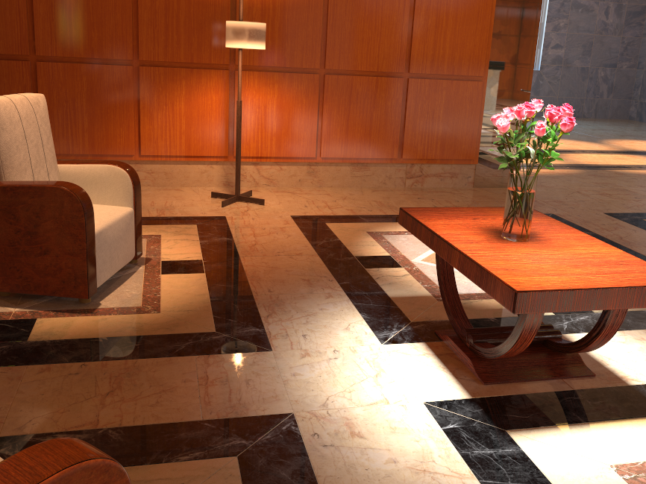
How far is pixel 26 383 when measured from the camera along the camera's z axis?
8.31 ft

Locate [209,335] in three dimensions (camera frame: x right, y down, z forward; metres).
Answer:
(-0.51, 0.42, 3.01)

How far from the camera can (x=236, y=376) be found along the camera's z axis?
105 inches

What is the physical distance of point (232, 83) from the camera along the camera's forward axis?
573 centimetres

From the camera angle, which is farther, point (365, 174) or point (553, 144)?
point (365, 174)

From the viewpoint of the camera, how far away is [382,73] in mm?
6003

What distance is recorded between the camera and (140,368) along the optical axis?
2.69 m

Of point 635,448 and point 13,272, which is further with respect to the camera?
point 13,272

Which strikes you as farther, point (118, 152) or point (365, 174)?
point (365, 174)

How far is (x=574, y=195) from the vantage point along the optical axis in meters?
6.50

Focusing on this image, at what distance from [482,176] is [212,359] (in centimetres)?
444

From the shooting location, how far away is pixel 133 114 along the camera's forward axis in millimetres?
5602

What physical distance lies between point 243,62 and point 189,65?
0.46 m

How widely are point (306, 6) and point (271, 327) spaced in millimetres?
3514

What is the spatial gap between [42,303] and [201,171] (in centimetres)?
283

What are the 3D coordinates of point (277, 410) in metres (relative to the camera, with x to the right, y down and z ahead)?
(-0.16, 0.61, 2.44)

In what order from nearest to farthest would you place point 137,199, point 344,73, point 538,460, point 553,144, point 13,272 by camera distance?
point 538,460
point 553,144
point 13,272
point 137,199
point 344,73

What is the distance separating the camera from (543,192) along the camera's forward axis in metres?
6.52

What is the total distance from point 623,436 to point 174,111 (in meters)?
4.43

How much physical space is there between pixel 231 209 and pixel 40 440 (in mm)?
3193

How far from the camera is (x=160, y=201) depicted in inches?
211

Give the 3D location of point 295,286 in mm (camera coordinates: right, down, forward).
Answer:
(-151, 243, 3675)

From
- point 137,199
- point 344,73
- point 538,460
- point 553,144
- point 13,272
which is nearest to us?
point 538,460
